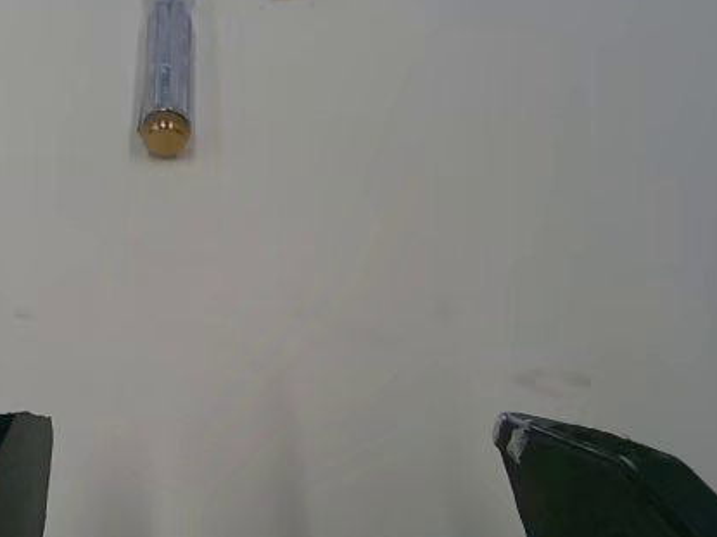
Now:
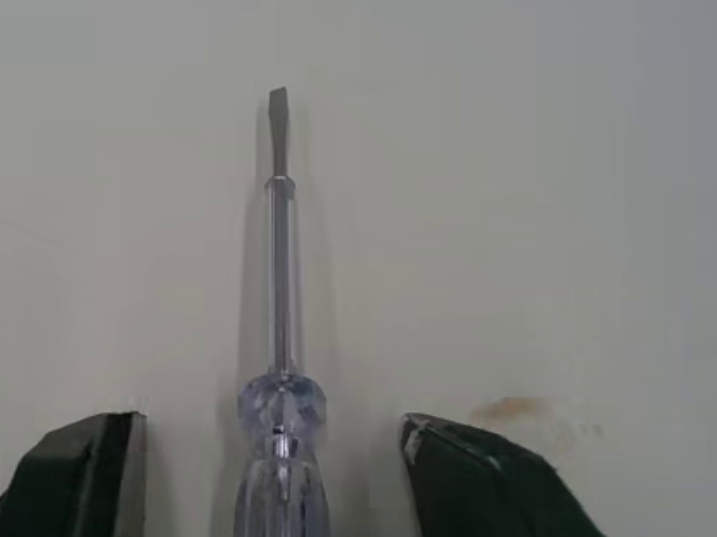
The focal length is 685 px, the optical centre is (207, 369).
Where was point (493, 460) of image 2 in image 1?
on the gripper
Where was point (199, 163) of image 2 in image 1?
out of view
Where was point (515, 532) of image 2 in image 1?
on the gripper
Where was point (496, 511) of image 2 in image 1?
on the gripper
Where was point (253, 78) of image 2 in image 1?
out of view
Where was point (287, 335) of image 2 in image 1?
out of view
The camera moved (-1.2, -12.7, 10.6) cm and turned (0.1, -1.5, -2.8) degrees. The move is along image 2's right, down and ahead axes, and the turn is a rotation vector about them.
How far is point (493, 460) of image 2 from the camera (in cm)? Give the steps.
In image 1: it moves with the camera, so can't triangulate
Estimated depth ~ 8.0 cm
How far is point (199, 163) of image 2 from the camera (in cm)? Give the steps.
In image 1: out of view, so can't triangulate
Estimated depth ~ 12.6 cm
